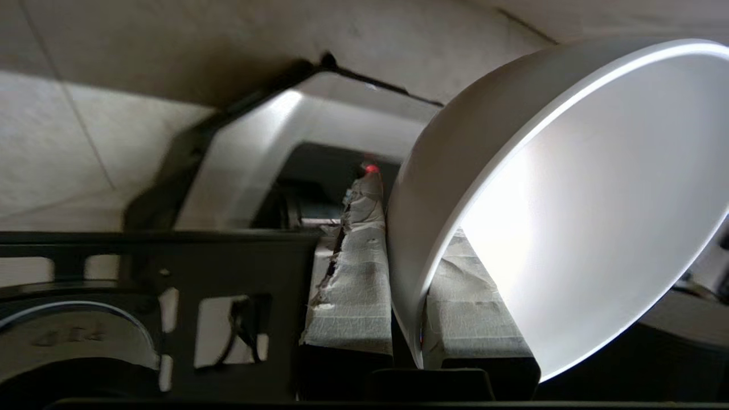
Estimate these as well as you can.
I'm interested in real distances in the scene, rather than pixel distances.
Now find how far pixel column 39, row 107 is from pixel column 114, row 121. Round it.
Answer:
Straight line: 8 centimetres.
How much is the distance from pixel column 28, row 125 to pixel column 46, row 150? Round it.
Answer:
About 4 centimetres apart.
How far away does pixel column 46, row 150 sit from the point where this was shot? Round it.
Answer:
Maybe 50 centimetres.
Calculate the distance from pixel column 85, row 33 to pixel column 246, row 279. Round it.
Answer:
I'd say 46 centimetres.
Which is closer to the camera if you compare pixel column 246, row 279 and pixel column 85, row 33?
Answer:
That's pixel column 246, row 279.
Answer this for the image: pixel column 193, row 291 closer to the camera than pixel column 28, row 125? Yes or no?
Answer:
yes
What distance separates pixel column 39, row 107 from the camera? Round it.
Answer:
48 centimetres from the camera.
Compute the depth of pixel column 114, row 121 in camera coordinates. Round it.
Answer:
Depth: 54 centimetres.
